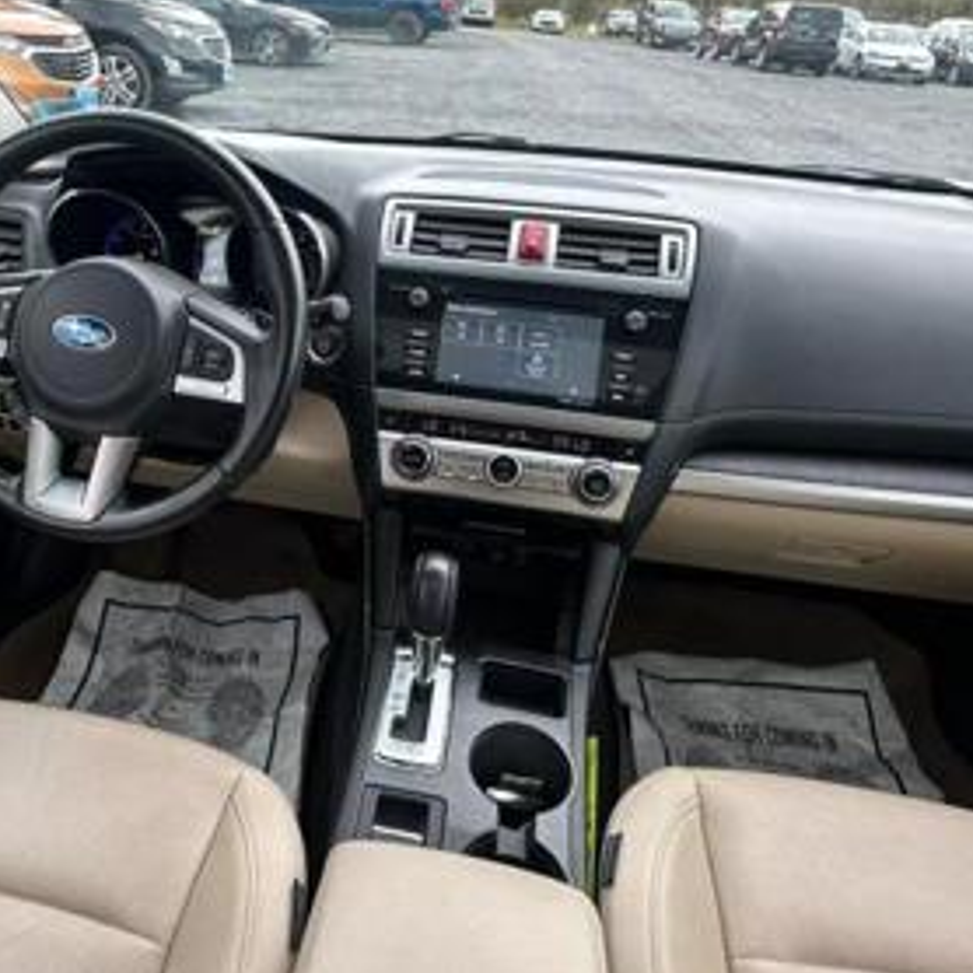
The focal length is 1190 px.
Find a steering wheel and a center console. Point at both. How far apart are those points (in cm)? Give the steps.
Steering wheel: at (103, 341), depth ≈ 103.2 cm
Center console: at (544, 547), depth ≈ 130.4 cm
Offset across the image ≈ 47.8 cm
Depth offset = 130.4 - 103.2 = 27.2 cm
Total distance = √(offset across the image² + depth offset²) = √(47.8² + 27.2²) = 55.0 cm
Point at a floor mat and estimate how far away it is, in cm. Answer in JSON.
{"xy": [768, 719], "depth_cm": 146.3}
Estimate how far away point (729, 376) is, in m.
1.192
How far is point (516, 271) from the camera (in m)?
1.186
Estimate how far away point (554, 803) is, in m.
1.159
